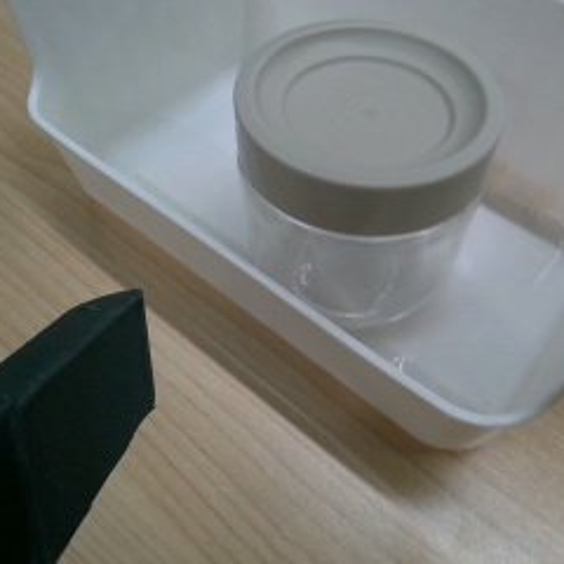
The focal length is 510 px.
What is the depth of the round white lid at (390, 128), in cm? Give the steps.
Real size ~ 7.2 cm
Edge pixels: (238, 128), (499, 128)
Size in pixels = 499 - 238 = 261 px
Depth = focal length * real size / size in pixels = 510 * 7.2 / 261 = 14.1 cm
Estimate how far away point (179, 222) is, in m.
0.169
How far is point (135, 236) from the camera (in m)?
0.229
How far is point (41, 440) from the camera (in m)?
0.061
